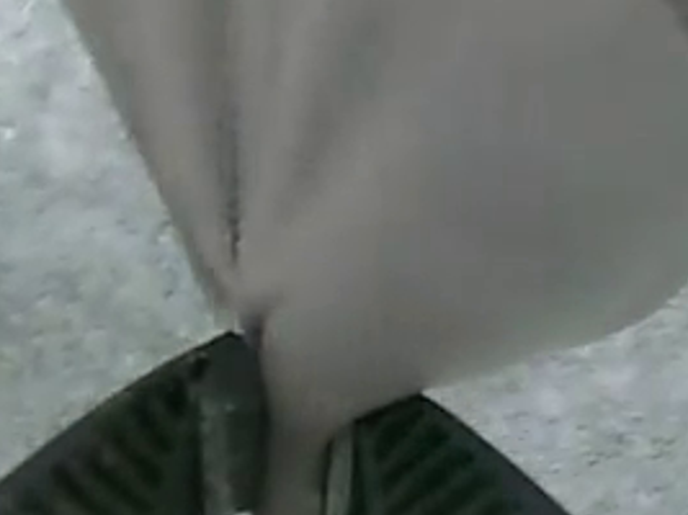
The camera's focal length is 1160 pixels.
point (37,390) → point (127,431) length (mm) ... 124
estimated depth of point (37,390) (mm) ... 231
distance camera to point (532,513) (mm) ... 104
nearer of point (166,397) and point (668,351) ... point (166,397)
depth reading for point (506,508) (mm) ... 105
